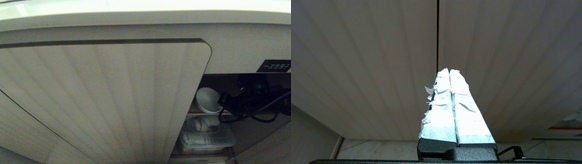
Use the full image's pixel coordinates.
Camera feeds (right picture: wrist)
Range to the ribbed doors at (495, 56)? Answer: Roughly 0.271m
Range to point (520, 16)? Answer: Roughly 0.211m
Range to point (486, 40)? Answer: Roughly 0.244m
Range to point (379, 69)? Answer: Roughly 0.306m
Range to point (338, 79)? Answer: Roughly 0.335m
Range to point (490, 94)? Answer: Roughly 0.370m
